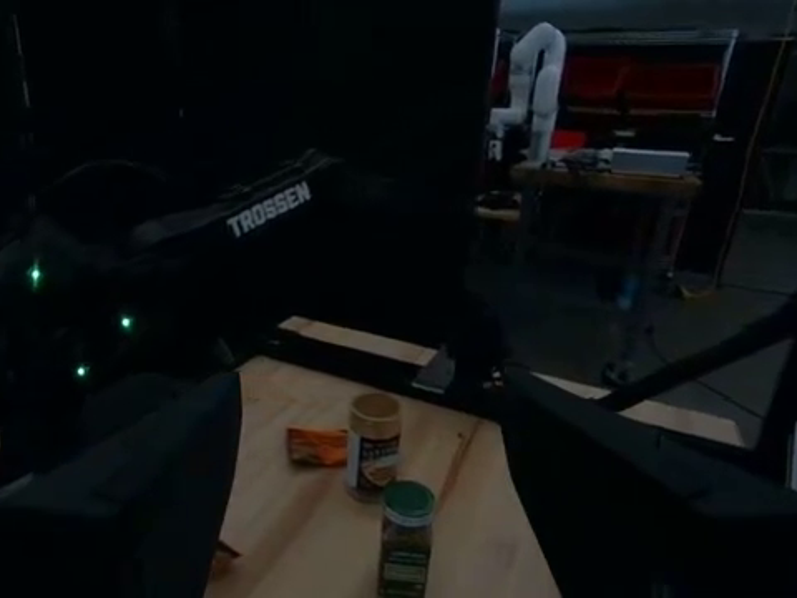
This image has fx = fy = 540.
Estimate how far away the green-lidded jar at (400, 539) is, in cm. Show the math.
Actual span ≈ 4.2 cm
Edge pixels: (381, 538), (431, 541)
Apparent span = √((431 - 381)² + (541 - 538)²) = 50 px
Depth = focal length × actual span / apparent span = 540 × 4.2 / 50 = 45.4 cm
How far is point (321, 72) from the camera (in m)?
1.525
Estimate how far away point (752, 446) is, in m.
0.670
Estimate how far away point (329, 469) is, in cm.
66.2
